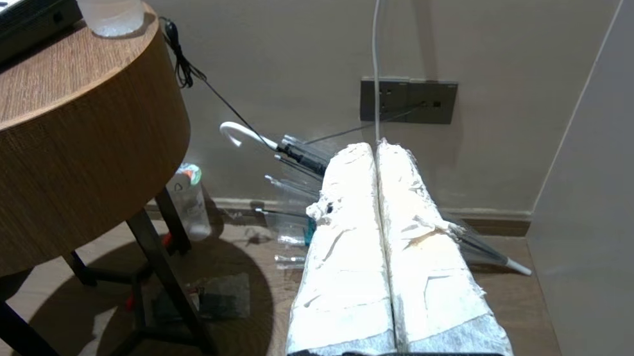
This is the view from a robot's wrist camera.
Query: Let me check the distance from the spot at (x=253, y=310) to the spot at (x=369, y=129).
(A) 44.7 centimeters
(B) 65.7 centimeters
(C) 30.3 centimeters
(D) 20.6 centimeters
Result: A
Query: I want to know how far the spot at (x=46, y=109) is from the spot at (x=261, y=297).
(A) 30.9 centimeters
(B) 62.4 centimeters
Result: B
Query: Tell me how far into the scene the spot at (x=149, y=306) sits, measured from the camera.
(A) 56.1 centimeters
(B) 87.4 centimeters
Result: B
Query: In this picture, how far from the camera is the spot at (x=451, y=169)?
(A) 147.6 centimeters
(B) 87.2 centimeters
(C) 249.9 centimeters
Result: B
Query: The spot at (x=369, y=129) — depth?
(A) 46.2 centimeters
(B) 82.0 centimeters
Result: B
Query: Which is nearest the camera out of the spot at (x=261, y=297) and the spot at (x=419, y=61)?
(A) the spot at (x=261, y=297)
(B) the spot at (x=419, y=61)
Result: B
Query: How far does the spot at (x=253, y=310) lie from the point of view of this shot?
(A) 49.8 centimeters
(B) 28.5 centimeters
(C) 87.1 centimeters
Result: C
